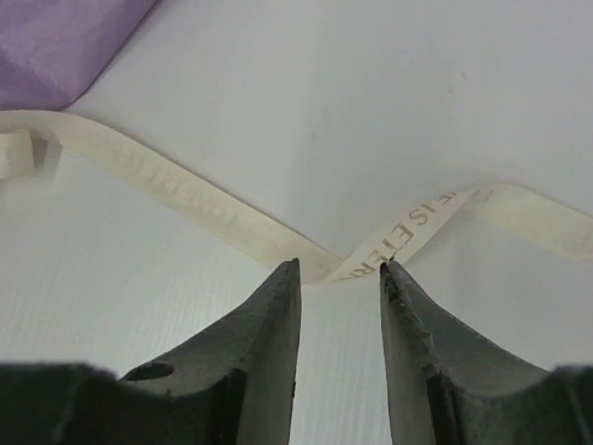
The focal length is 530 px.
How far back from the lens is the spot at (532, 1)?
27.6 centimeters.
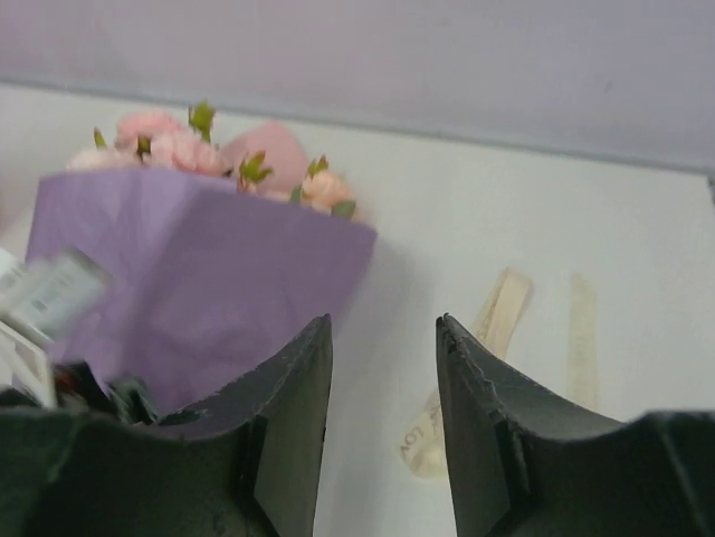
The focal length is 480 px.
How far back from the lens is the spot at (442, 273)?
48.3 centimeters.
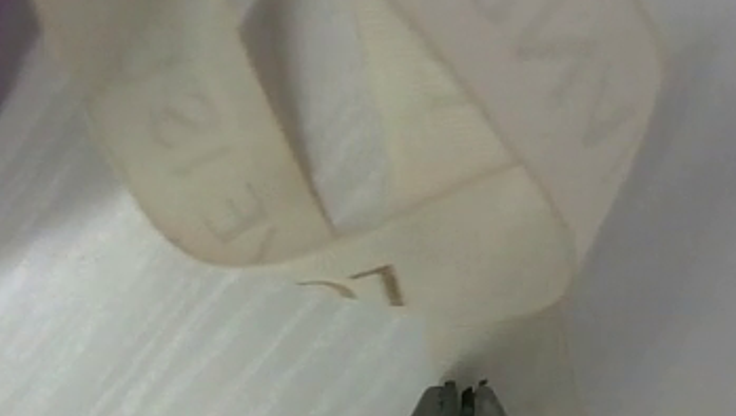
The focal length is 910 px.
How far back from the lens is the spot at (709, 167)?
14.3 centimeters.
